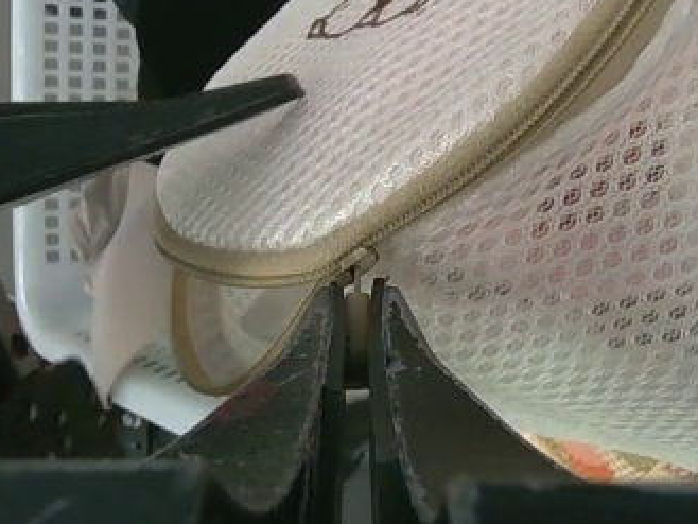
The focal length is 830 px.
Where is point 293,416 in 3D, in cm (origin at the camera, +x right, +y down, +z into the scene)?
(-0.6, 1.6, 8.9)

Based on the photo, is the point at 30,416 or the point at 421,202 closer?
the point at 421,202

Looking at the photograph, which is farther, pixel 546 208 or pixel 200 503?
pixel 546 208

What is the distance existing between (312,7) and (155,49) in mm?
164

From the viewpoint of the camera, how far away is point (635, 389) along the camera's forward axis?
161 mm

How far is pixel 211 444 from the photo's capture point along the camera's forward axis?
0.264 feet

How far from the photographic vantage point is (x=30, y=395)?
191 mm

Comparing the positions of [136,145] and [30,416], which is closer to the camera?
[136,145]

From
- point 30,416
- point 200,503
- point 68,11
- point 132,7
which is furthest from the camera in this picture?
point 68,11

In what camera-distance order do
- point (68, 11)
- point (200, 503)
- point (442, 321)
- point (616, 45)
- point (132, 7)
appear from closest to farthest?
point (200, 503), point (616, 45), point (442, 321), point (132, 7), point (68, 11)

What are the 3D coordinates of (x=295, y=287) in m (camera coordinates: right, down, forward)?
(-0.010, 0.004, 0.157)

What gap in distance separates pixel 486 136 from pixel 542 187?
0.014 metres

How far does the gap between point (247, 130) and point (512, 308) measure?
0.069 meters

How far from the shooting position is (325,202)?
0.497ft

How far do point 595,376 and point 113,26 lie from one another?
425 millimetres

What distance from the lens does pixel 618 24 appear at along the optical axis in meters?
0.135

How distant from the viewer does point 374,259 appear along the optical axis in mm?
148

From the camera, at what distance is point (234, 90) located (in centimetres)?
16.8

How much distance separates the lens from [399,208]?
0.143 metres

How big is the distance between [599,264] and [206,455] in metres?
0.091

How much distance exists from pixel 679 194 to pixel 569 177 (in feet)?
0.062

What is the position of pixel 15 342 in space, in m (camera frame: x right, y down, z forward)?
(-0.076, 0.018, 0.195)

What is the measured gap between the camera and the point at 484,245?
14.7cm
